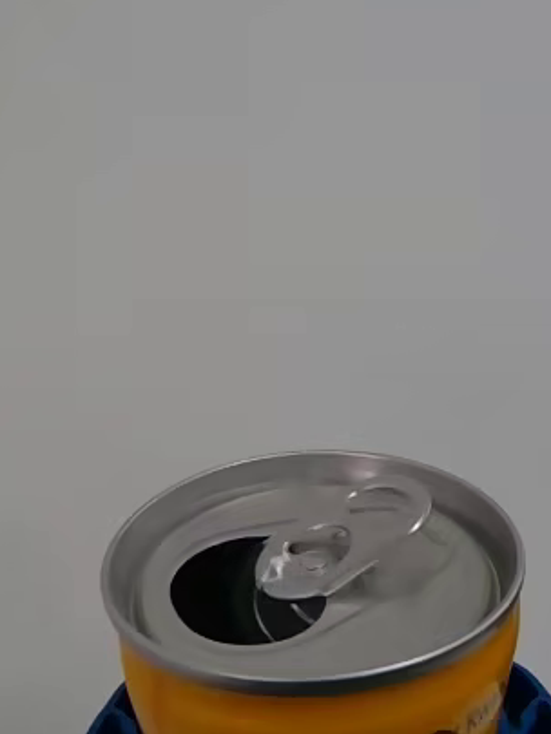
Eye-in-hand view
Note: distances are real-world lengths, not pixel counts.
- direct distance the point at (310, 93)–the point at (394, 312): 0.090 m.
- which farther the point at (457, 352) vs the point at (285, 227): The point at (457, 352).
- camera proximity the point at (546, 238) vs the point at (348, 0): The point at (348, 0).
- farther from lens, the point at (310, 93) or the point at (542, 29): The point at (542, 29).
- depth to the point at (394, 312): 0.294 m.
- dist the point at (542, 29) to the point at (285, 227): 0.190 m.
